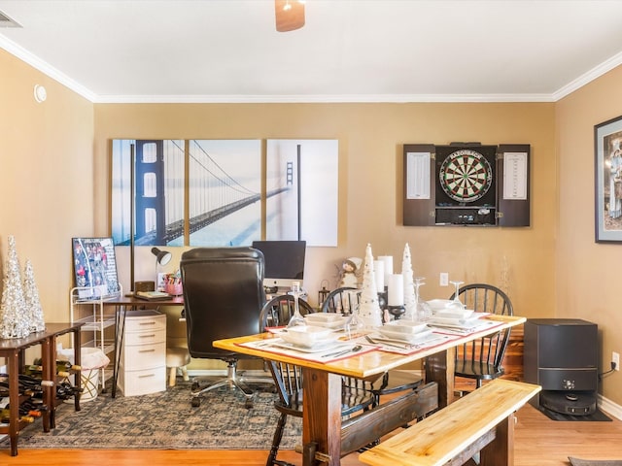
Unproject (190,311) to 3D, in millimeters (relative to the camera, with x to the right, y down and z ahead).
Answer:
(-860, 560, 3420)

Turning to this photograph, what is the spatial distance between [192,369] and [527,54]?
3780 mm

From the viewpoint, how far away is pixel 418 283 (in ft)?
7.75

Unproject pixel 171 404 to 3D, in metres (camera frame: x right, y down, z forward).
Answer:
(-1.05, 1.29, 3.58)

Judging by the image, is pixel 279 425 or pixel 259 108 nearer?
pixel 279 425

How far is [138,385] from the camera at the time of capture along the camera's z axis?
3.75m

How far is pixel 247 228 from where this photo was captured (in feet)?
14.4

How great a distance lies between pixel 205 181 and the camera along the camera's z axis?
4.42 metres

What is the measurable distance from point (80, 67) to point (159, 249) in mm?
1653

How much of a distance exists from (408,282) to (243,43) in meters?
1.97

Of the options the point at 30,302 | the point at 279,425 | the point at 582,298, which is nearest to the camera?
the point at 279,425

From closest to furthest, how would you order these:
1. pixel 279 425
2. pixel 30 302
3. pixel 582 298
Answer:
pixel 279 425 < pixel 30 302 < pixel 582 298

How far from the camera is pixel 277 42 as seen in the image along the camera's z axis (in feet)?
10.4

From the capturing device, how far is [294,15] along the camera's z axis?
6.60ft

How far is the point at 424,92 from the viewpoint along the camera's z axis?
4277 millimetres

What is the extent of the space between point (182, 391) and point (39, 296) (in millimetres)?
1310

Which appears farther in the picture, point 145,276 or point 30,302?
point 145,276

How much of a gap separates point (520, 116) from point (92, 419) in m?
4.29

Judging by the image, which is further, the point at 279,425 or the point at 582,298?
the point at 582,298

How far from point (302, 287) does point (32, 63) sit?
2.76 meters

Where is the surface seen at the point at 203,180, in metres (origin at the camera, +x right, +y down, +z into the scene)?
(-0.99, -0.49, 4.42)

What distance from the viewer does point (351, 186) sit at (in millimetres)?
4414

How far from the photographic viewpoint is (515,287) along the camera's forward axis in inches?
171
